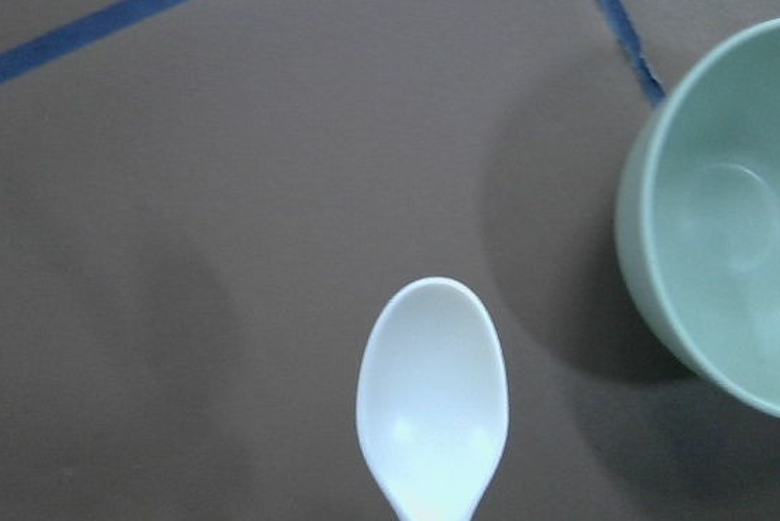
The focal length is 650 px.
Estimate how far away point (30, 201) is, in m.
0.232
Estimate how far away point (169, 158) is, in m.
0.240
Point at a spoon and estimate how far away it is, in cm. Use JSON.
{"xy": [432, 414], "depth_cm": 15.0}
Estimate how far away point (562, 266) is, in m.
0.259
